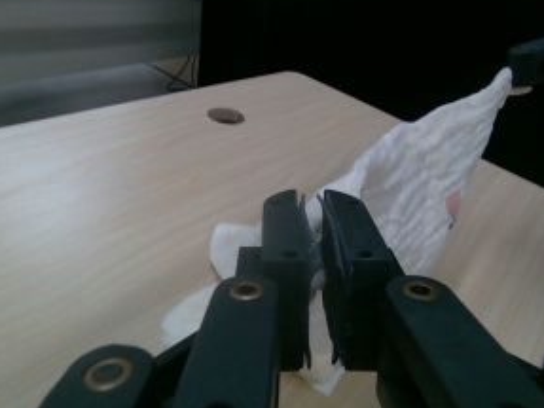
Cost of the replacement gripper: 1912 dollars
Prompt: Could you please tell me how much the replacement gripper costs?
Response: The replacement gripper costs 1912 dollars.

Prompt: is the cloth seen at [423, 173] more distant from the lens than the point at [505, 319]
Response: No.

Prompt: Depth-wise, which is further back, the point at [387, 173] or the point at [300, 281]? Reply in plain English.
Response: Between the point at [387, 173] and the point at [300, 281], the more distant from the lens is the point at [387, 173].

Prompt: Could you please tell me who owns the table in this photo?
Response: Sorry, the photo can't tell me that.

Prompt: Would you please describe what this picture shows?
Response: A dark robotic gripper is over a light wood-look table with a white cloth, one corner of which is held up by another dark gripper at the right.

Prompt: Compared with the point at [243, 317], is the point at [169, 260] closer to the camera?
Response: No.

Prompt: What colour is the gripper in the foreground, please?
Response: The gripper in the foreground is black.

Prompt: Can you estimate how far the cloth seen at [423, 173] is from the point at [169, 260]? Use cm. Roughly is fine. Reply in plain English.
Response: The distance of the point at [169, 260] from the cloth seen at [423, 173] is about 21 centimetres.

